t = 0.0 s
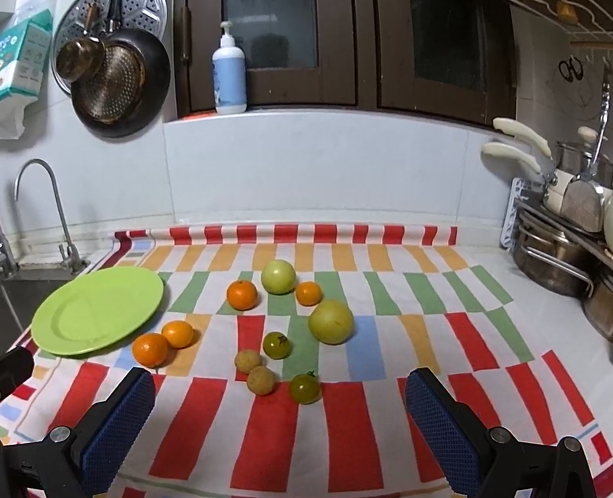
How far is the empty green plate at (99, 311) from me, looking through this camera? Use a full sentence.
The picture puts the empty green plate at (99, 311) at a depth of 36.2cm.
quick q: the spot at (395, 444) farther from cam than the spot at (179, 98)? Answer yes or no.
No
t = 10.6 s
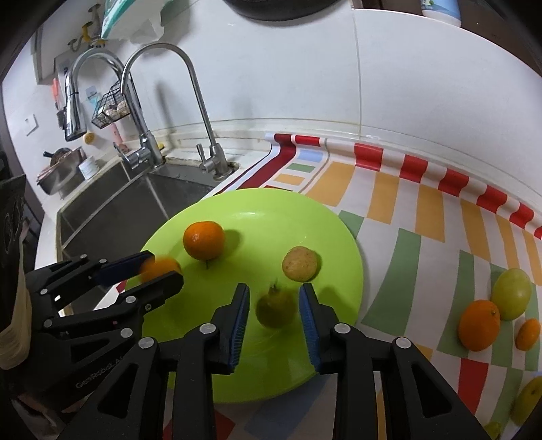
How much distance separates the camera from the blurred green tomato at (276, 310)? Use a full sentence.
In this image, the depth of the blurred green tomato at (276, 310) is roughly 13.0cm.
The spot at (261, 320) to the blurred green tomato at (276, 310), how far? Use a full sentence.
Going straight from the spot at (261, 320) to the blurred green tomato at (276, 310) covers 1.7cm.
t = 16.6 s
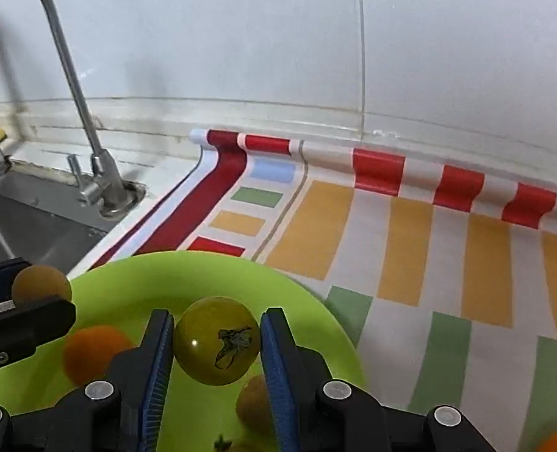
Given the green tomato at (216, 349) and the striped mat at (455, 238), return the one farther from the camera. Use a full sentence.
Between the striped mat at (455, 238) and the green tomato at (216, 349), the one that lies farther from the camera is the striped mat.
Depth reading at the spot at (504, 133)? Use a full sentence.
The distance between the lens and the spot at (504, 133) is 25.7cm.
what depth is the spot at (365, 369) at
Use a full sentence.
The camera is separated from the spot at (365, 369) by 19.4cm.
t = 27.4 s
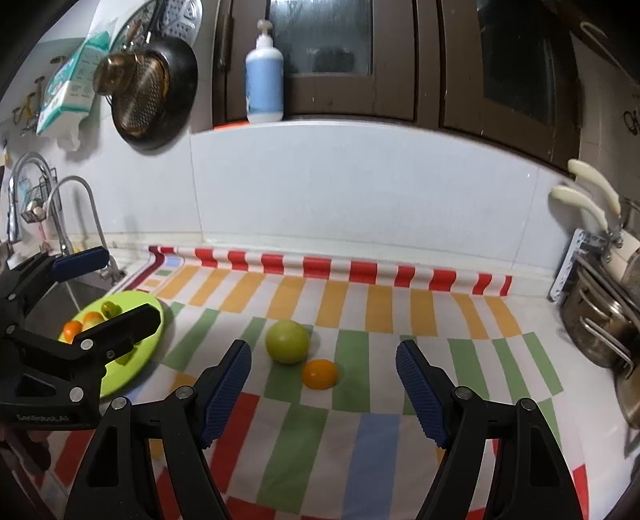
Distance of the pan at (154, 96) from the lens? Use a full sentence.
The camera sees the pan at (154, 96) at a depth of 24.5cm.
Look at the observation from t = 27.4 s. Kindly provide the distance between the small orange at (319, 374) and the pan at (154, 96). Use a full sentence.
As the crow flies, the small orange at (319, 374) to the pan at (154, 96) is 46.7cm.
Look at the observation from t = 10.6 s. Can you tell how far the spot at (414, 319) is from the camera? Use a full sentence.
The spot at (414, 319) is at a depth of 12.6cm.
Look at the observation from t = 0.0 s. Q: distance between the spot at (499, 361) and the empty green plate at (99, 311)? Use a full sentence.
The vector from the spot at (499, 361) to the empty green plate at (99, 311) has a length of 54.4cm.
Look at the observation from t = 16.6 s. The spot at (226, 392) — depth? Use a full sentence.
The z-distance from the camera to the spot at (226, 392) is 18.3cm.
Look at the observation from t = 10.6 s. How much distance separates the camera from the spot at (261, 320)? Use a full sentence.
The spot at (261, 320) is at a depth of 13.7cm.
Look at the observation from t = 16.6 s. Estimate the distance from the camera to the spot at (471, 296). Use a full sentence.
The picture puts the spot at (471, 296) at a depth of 22.6cm.
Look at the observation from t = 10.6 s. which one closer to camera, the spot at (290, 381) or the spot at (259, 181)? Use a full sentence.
Of the spot at (290, 381) and the spot at (259, 181), the camera is closer to the spot at (290, 381).
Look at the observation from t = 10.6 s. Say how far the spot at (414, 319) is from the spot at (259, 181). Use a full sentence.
Going straight from the spot at (414, 319) to the spot at (259, 181) covers 25.8cm.
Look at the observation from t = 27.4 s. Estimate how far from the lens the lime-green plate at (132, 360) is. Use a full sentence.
The lime-green plate at (132, 360) lies at roughly 22.3cm from the camera.
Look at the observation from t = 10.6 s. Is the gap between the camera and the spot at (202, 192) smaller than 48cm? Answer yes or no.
Yes
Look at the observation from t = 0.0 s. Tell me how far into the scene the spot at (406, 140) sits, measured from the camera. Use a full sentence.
The depth of the spot at (406, 140) is 52.8cm.
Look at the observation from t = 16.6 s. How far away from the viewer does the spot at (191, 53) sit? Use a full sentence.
The picture puts the spot at (191, 53) at a depth of 31.8cm.
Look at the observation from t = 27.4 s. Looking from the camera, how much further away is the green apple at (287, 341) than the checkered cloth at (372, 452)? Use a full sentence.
Seen from the camera, the green apple at (287, 341) lies further off than the checkered cloth at (372, 452) by about 7.2cm.
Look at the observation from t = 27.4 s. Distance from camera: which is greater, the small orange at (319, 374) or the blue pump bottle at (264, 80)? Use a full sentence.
Of the small orange at (319, 374) and the blue pump bottle at (264, 80), the one sitting further away is the blue pump bottle.
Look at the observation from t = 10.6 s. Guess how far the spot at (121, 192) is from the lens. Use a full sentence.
Measured from the camera, the spot at (121, 192) is 44.0cm away.
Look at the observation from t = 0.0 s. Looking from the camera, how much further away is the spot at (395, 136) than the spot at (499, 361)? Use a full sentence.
The depth of the spot at (395, 136) exceeds that of the spot at (499, 361) by 23.2cm.
